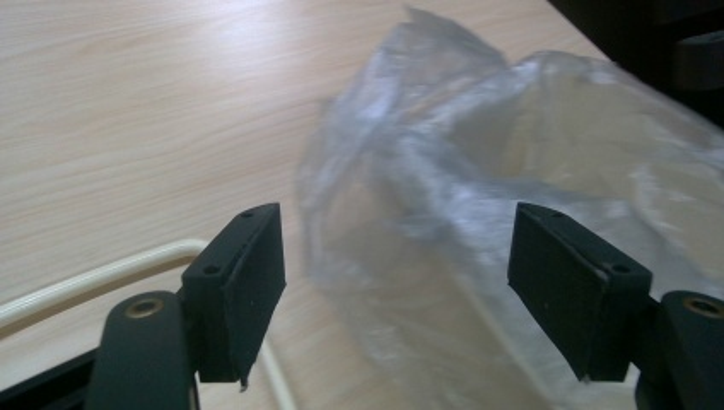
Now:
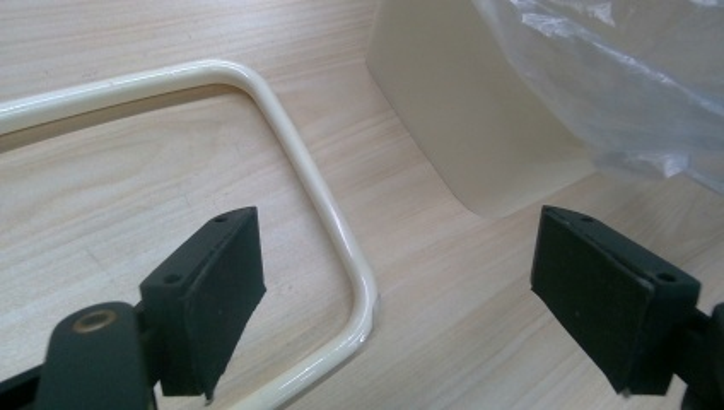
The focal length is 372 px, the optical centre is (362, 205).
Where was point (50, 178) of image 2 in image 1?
[55, 349]
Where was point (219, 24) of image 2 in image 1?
[195, 197]
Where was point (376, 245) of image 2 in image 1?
[313, 386]
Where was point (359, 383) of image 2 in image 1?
out of view
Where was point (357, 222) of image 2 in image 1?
[298, 367]
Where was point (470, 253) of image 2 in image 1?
[394, 388]
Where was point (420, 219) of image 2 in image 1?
[353, 359]
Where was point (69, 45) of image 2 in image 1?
[77, 230]
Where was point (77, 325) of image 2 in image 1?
on the gripper
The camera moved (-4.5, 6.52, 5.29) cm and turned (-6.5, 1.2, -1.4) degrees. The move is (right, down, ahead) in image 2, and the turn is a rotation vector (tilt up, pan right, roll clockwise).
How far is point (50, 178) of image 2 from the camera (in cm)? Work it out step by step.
In image 1: (55, 349)
Lens distortion: small
With the camera's turn undone = (55, 349) rotated by (6.5, -1.2, 1.4) degrees = (50, 297)
Disparity in y = 297 - 178 = 119 px
Pixels from centre = 297 - 205 = 92 px
Depth = (focal length * move down - pixels from centre * move ahead) / disparity = (372 * 6.52 - 92 * 5.29) / 119 = (2425.44 - 486.68) / 119 = 1938.76 / 119 = 16.3 cm
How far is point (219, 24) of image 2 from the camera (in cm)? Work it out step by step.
In image 1: (195, 197)
Lens distortion: small
With the camera's turn undone = (195, 197) rotated by (6.5, -1.2, 1.4) degrees = (185, 150)
Disparity in y = 150 - 24 = 126 px
Pixels from centre = 150 - 205 = -55 px
Depth = (focal length * move down - pixels from centre * move ahead) / disparity = (372 * 6.52 - (-55) * 5.29) / 126 = (2425.44 - (-290.95)) / 126 = 2716.39 / 126 = 21.6 cm
